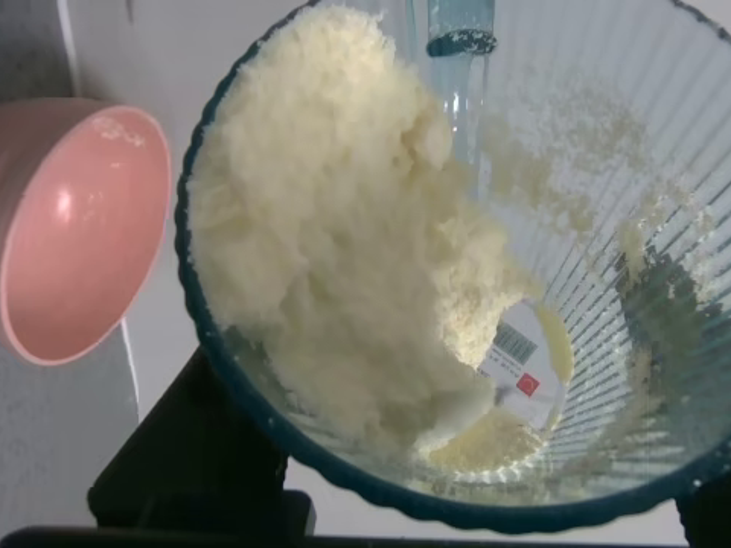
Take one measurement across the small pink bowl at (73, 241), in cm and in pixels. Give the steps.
True span: about 13.9 cm
Edges: (57, 99), (57, 364)
Apparent span = 364 - 99 = 265 px
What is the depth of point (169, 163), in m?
0.327
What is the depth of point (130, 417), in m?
0.589
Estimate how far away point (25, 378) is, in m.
0.365
